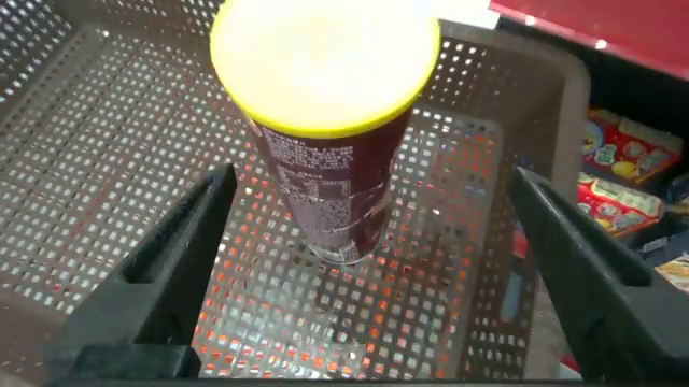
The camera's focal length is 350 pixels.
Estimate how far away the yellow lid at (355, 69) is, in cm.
10.6
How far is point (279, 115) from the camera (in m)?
0.102
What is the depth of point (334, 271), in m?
0.305
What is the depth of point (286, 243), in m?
0.311
